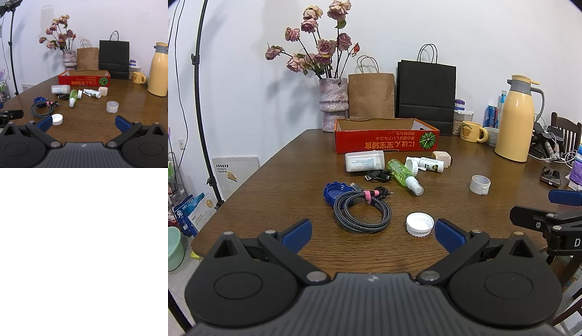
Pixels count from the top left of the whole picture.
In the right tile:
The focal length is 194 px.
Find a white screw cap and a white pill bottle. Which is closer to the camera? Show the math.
White screw cap: pixel (420, 224), depth: about 26.8 cm
White pill bottle: pixel (365, 160), depth: about 41.5 cm
Comparison: 26.8 < 41.5
Answer: white screw cap
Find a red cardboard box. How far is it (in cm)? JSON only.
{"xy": [387, 145], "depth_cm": 58.3}
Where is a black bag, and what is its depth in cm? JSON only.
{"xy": [427, 93], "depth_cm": 76.5}
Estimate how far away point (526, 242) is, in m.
0.07
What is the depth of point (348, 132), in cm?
54.3
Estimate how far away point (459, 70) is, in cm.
81.4
